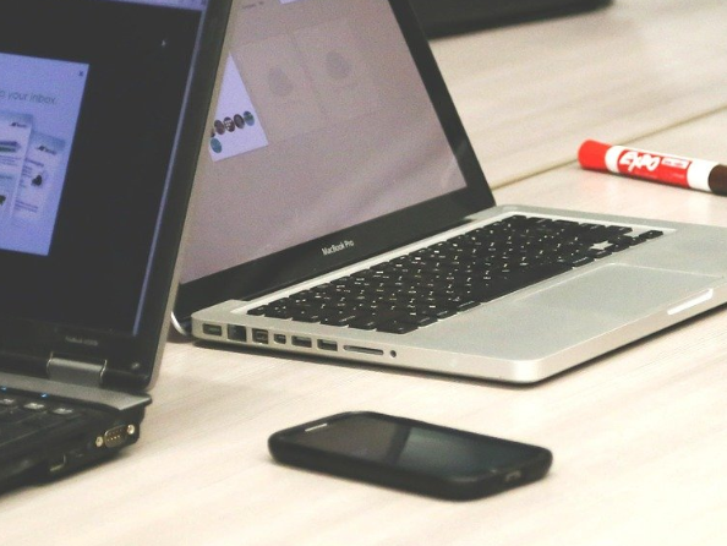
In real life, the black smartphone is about 11 cm long.
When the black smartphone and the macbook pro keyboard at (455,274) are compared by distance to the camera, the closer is the black smartphone.
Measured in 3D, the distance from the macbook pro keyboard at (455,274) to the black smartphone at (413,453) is 23 cm.
